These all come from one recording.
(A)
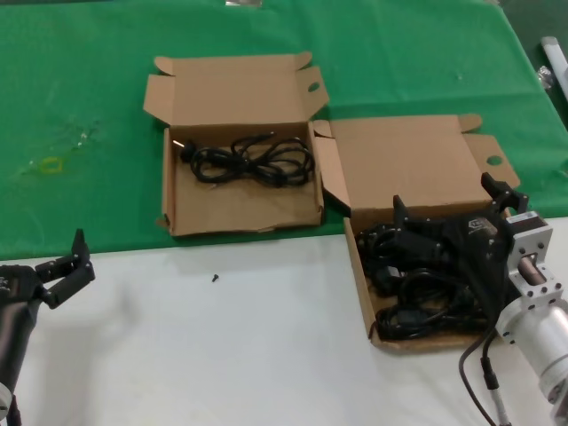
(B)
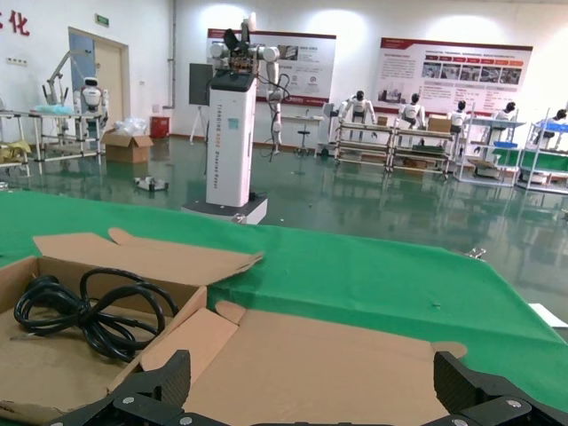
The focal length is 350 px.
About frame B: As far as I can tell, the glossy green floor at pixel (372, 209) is 392 cm from the camera.
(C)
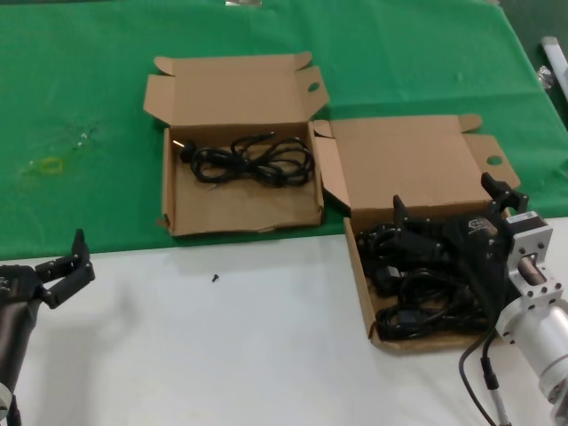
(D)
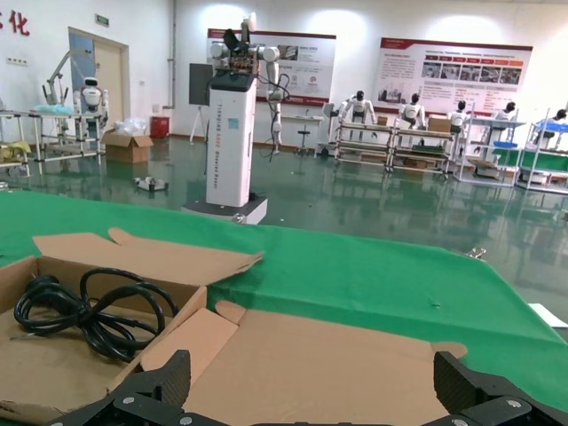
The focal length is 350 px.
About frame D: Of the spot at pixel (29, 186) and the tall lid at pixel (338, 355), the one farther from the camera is the spot at pixel (29, 186).
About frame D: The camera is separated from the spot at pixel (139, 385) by 11 cm.
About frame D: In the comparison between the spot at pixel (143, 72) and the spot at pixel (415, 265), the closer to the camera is the spot at pixel (415, 265).
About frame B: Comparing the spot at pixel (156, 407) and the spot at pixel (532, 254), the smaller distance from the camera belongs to the spot at pixel (156, 407).
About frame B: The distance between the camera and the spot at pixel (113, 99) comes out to 608 cm.
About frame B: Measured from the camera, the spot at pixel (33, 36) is 474 cm away.
